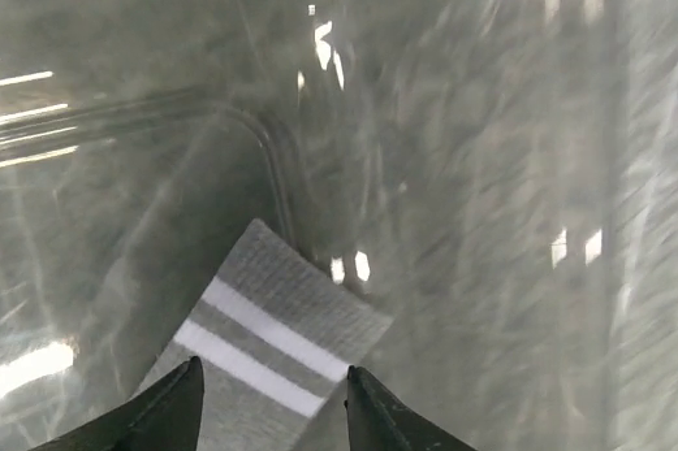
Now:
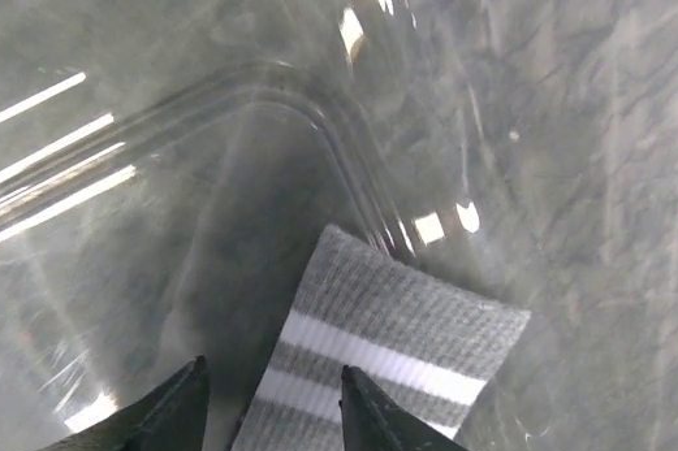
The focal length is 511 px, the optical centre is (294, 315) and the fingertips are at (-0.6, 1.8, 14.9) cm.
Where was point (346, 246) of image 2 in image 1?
[265, 237]
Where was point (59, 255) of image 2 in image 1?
[39, 192]
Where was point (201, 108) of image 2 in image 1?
[178, 109]
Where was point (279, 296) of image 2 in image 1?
[206, 265]
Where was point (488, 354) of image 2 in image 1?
[356, 344]
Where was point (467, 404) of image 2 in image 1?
[335, 381]
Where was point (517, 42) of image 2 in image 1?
[416, 121]
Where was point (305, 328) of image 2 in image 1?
[222, 293]
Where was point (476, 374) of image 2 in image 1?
[345, 358]
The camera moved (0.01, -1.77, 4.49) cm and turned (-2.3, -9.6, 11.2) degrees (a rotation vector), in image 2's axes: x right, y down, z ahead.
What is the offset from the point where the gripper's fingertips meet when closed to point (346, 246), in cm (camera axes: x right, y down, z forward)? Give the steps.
Same point in image 1: (265, 237)
Lens distortion: small
Without the rotation = (265, 237) rotated by (2.3, 9.6, -11.2) degrees = (334, 215)
Parallax in y = 215 - 246 = -31 px
Pixels from centre = 215 - 315 = -100 px
Depth = (focal length · move down - pixels from centre · move ahead) / parallax = (511 · (-1.77) - (-100) · 4.49) / (-31) = (-904.47 - (-449)) / (-31) = -455.47 / (-31) = 14.7 cm
Right of the camera = (x - centre x) · depth / focal length = (346 - 294) · 14.7 / 511 = 1.5 cm
Down from the camera = (y - centre y) · depth / focal length = (246 - 315) · 14.7 / 511 = -2.0 cm
From the fingertips = (right, down, depth) - fingertips = (1.5, -2.0, 14.7) - (-0.6, 1.8, 14.9) = (2.1, -3.8, -0.2) cm
Would closing now pinch that exact spot? no
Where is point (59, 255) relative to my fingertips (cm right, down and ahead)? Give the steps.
Same point in image 1: (39, 192)
Lens distortion: small
Without the rotation = (39, 192) rotated by (2.3, 9.6, -11.2) degrees = (117, 220)
Parallax in x = 117 - 59 = 58 px
Pixels from centre = 117 - 294 = -177 px
Depth = (focal length · move right - pixels from centre · move ahead) / parallax = (511 · 0.01 - (-177) · 4.49) / 58 = (5.11 - (-794.73)) / 58 = 799.84 / 58 = 13.8 cm
Right of the camera = (x - centre x) · depth / focal length = (59 - 294) · 13.8 / 511 = -6.3 cm
Down from the camera = (y - centre y) · depth / focal length = (255 - 315) · 13.8 / 511 = -1.6 cm
From the fingertips = (right, down, depth) - fingertips = (-6.3, -1.6, 13.8) - (-0.6, 1.8, 14.9) = (-5.7, -3.4, -1.1) cm
Would closing now pinch that exact spot? no
